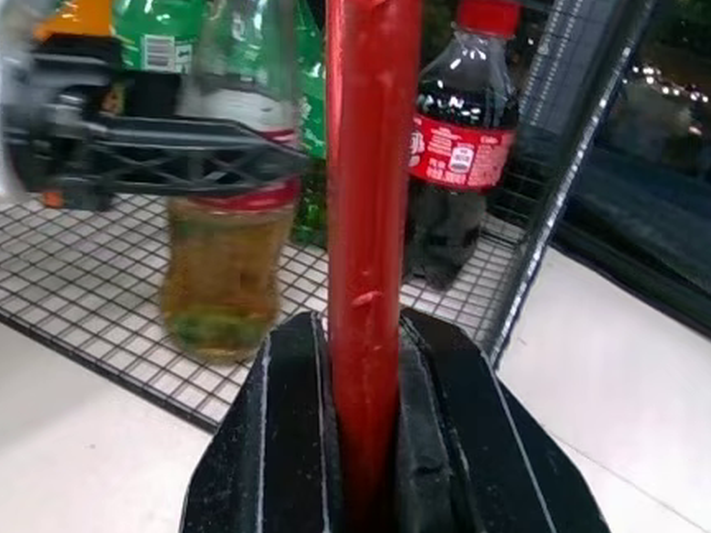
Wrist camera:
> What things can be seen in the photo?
There are several drink bottles, a black wire rack, a long red object between black gripper fingers, another black gripper and a white surface.
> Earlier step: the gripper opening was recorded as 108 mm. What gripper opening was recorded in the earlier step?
108 mm
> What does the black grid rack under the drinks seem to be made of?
Metal wire
> distance the spot at x=372, y=124 and the spot at x=219, y=273
Use cm. Round it. Just the number.
23
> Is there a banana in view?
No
> Which of these two is further from the camera: the spot at x=372, y=124, the spot at x=219, y=273?
spot at x=219, y=273
